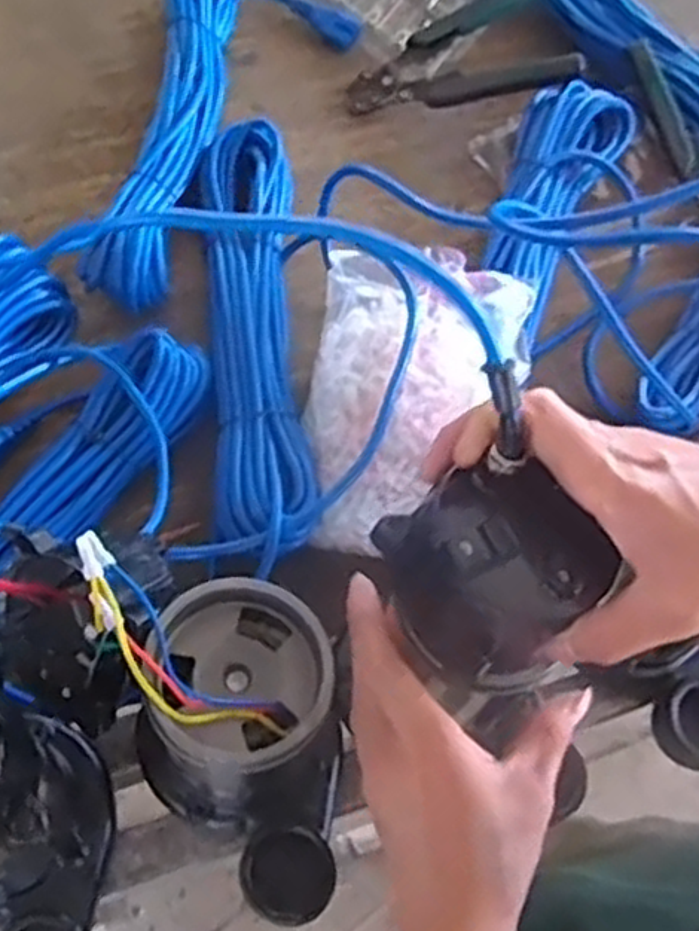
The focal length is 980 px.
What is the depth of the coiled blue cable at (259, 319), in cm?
69.9
